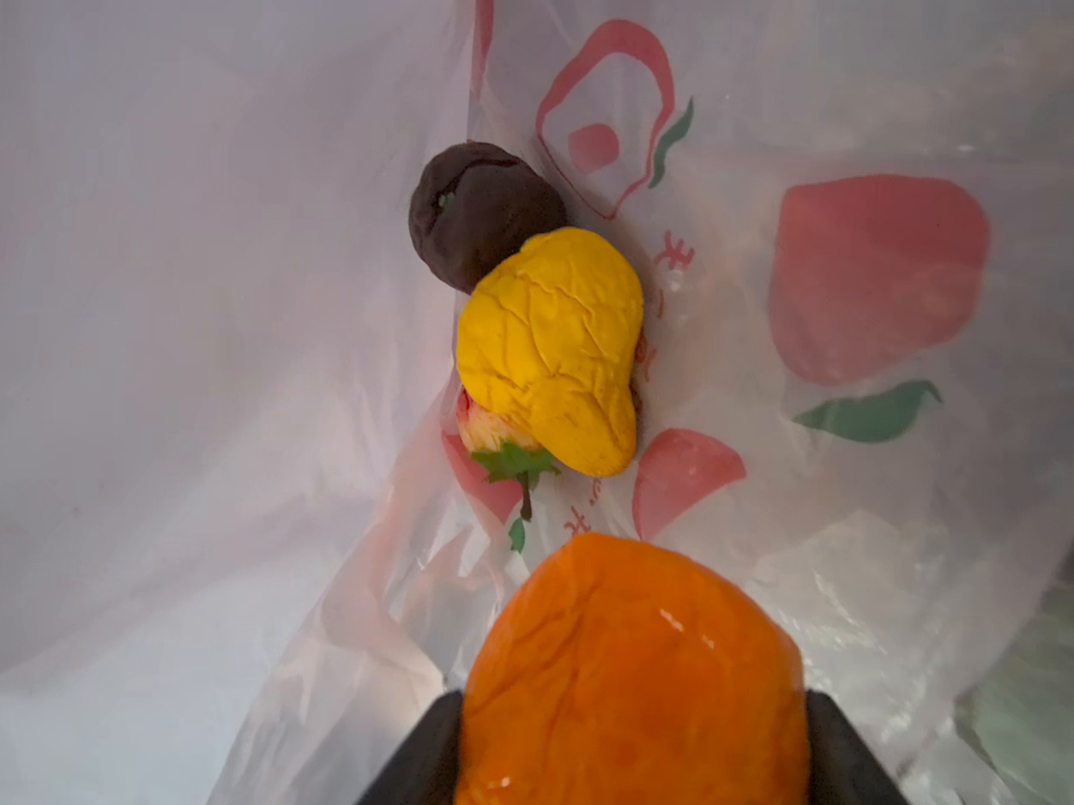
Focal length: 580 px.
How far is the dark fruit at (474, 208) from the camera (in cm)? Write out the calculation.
Physical size: about 5.4 cm
Edge pixels: (414, 250), (532, 169)
Apparent size = sqrt((532 - 414)^2 + (250 - 169)^2) = 143 px
Distance from the camera = focal length * physical size / apparent size = 580 * 5.4 / 143 = 21.9 cm
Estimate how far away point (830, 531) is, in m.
0.156
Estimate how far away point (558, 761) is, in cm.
7.9
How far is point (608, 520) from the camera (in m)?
0.236
